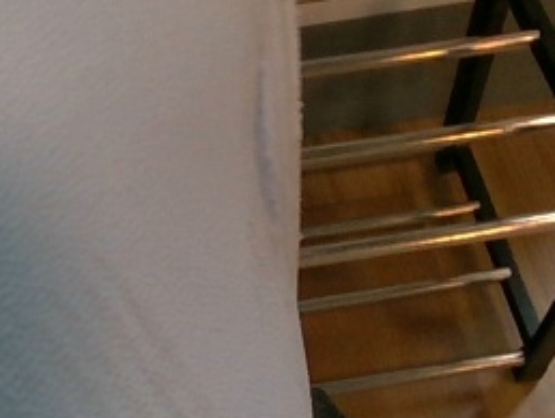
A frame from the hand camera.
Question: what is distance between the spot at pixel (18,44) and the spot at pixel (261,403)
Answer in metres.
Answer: 0.036 metres

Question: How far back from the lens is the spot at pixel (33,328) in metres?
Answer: 0.063 metres

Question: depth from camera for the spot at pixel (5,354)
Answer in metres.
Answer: 0.062 metres

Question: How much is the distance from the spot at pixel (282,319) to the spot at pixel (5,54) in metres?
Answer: 0.035 metres

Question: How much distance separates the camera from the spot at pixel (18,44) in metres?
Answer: 0.067 metres

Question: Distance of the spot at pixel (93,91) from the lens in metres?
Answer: 0.069 metres

